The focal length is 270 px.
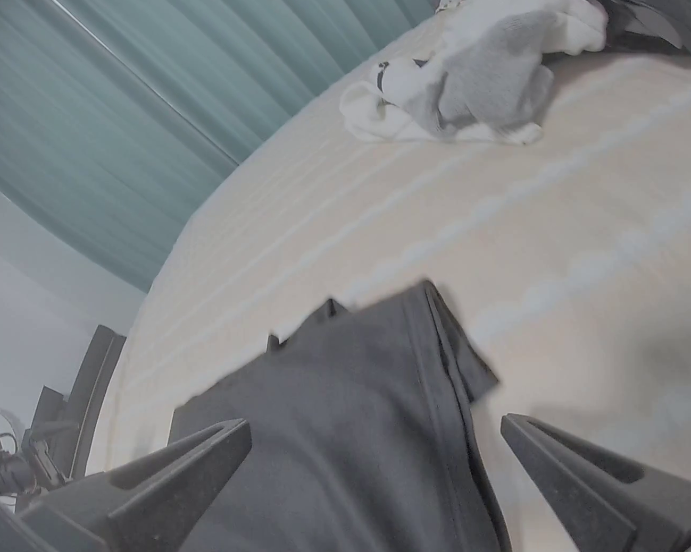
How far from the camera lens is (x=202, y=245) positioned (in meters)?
0.73

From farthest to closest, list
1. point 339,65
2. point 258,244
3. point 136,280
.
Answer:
point 136,280
point 339,65
point 258,244

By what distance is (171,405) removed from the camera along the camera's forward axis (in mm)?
339

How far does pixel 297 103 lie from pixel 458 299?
151.2cm

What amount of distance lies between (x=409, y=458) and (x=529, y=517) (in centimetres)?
5.8

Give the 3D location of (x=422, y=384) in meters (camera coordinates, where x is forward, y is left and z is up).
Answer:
(0.126, -0.037, -0.053)

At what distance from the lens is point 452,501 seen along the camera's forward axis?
8.7 centimetres

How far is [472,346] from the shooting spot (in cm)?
13.1

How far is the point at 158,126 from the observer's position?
129.7cm

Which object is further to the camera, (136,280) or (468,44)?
(136,280)

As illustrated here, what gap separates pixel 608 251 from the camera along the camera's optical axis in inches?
4.08

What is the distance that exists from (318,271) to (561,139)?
0.23 meters

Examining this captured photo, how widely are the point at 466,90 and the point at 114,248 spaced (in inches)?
100.35

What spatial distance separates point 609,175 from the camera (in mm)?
120

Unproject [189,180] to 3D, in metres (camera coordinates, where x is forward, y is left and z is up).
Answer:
(1.573, 0.985, 0.602)

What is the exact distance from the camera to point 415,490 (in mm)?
97

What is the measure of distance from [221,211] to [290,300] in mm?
680

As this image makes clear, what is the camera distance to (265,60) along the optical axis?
113.6 cm

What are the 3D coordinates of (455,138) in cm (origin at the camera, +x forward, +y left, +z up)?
(23.5, -10.3, 13.2)

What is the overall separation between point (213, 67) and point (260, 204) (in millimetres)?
1187

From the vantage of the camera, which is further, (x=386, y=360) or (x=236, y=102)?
(x=236, y=102)

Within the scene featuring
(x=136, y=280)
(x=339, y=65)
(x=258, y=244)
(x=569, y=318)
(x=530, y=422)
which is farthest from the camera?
(x=136, y=280)

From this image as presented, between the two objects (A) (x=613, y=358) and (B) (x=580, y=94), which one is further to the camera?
(B) (x=580, y=94)
